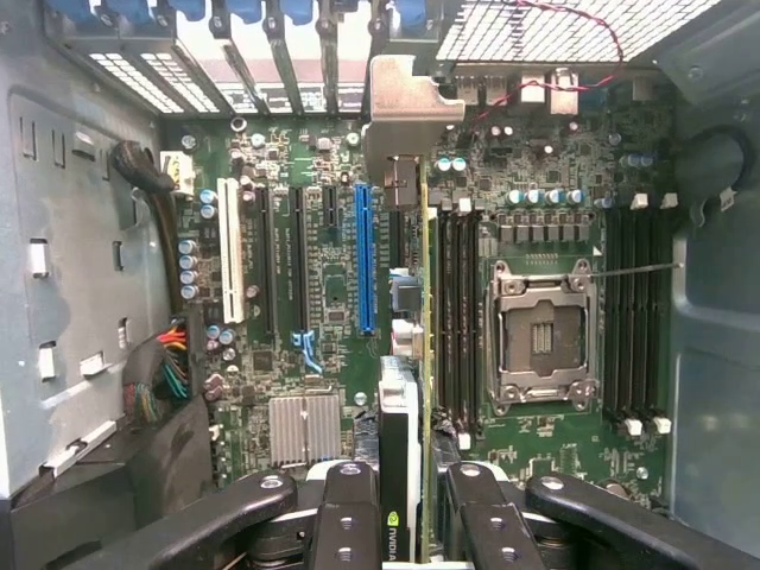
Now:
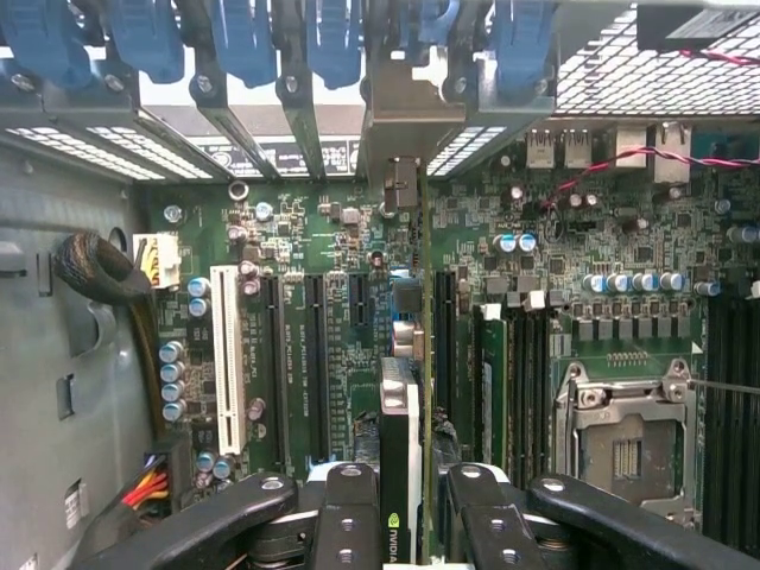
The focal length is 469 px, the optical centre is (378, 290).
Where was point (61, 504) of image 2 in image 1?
[115, 329]
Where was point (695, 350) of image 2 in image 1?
[595, 253]
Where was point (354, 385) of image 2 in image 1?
[327, 275]
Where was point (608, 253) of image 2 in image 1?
[525, 175]
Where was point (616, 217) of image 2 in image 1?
[531, 147]
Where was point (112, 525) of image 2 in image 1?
[149, 351]
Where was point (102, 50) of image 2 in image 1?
[155, 0]
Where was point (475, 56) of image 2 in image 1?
[387, 5]
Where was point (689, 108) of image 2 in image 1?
[571, 56]
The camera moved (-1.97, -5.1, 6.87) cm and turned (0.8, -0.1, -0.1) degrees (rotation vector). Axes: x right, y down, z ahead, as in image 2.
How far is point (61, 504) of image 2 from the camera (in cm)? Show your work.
Same point in image 1: (115, 329)
Lens distortion: small
With the camera's turn undone = (115, 329) rotated by (-0.8, 0.1, 0.1) degrees = (116, 335)
Parallax in y = 335 − 504 = -169 px
Pixels from centre = 335 − 290 = 45 px
Depth = (focal length × move down − pixels from centre × move ahead) / parallax = (469 × (-5.1) − 45 × 6.87) / (-169) = (-2391.9 − 309.15) / (-169) = -2701.05 / (-169) = 16.0 cm
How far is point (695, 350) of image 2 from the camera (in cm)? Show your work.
Same point in image 1: (595, 253)
Lens distortion: small
With the camera's turn undone = (595, 253) rotated by (-0.8, 0.1, 0.1) degrees = (596, 260)
Parallax in x = 596 − 695 = -99 px
Pixels from centre = 596 − 378 = 218 px
Depth = (focal length × move right − pixels from centre × move ahead) / parallax = (469 × (-1.97) − 218 × 6.87) / (-99) = (-923.93 − 1497.66) / (-99) = -2421.59 / (-99) = 24.5 cm
